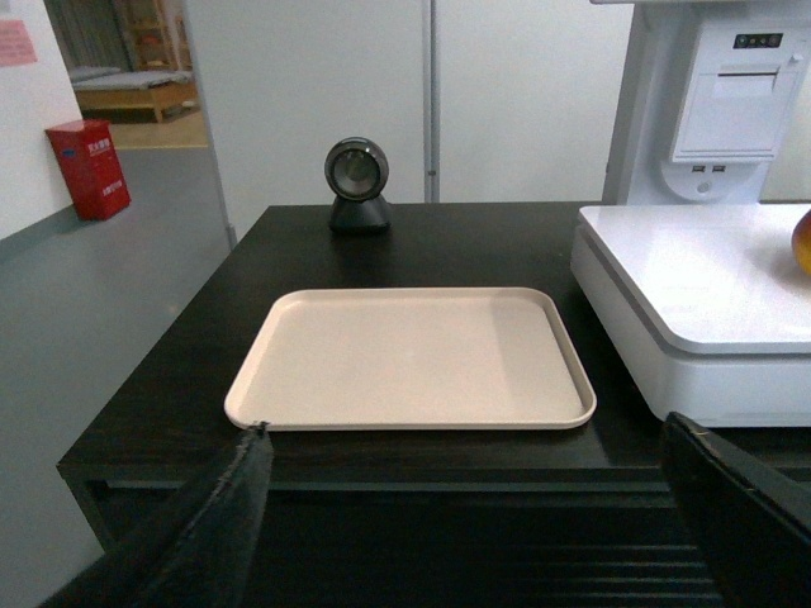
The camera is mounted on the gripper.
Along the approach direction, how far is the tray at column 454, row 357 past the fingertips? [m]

The tray at column 454, row 357: 0.317 meters.

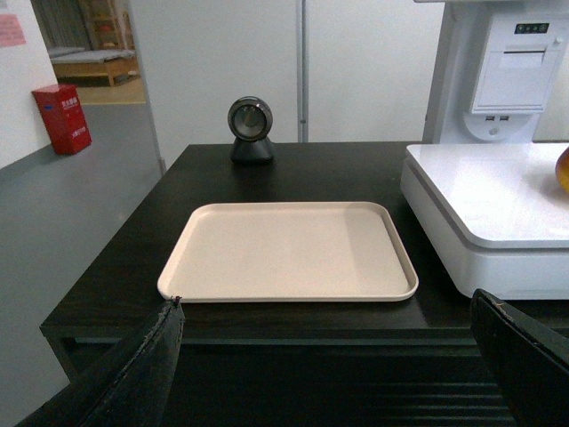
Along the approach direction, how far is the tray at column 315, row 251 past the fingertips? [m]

The tray at column 315, row 251: 0.316 meters.

